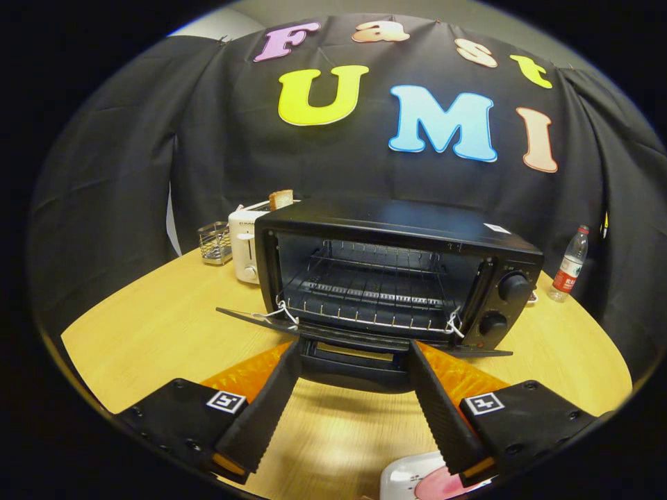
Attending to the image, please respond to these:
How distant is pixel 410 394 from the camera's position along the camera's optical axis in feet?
0.667

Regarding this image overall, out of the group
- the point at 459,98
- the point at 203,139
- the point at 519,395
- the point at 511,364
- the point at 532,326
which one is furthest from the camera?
the point at 203,139

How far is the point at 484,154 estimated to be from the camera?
1.792ft

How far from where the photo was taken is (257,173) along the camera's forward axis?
2.381 feet

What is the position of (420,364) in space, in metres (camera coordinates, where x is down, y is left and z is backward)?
(0.073, -0.047, -0.104)

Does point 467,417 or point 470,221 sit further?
point 470,221

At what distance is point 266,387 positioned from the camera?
0.084m

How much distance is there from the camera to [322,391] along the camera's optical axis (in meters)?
0.218

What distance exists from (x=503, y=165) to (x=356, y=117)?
1.675 feet

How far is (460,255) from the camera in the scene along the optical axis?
20.0cm

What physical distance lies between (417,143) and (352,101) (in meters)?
0.268

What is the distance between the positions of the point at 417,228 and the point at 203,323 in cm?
37.2

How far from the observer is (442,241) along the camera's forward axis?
0.199 m

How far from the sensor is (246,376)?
9.2 centimetres

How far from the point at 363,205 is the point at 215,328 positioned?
33.0 centimetres

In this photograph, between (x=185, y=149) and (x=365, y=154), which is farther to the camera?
(x=185, y=149)

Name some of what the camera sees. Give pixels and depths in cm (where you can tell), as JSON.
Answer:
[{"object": "white plate", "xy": [406, 476]}, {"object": "white pop-up toaster", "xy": [245, 246], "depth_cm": 41.3}, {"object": "round pale wooden table", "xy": [153, 333]}, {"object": "black metal toaster oven", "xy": [396, 278]}, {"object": "red label", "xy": [565, 282]}, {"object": "small wire basket", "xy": [215, 243]}]

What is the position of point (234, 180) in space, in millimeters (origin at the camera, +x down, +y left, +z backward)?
(-292, 372, -753)
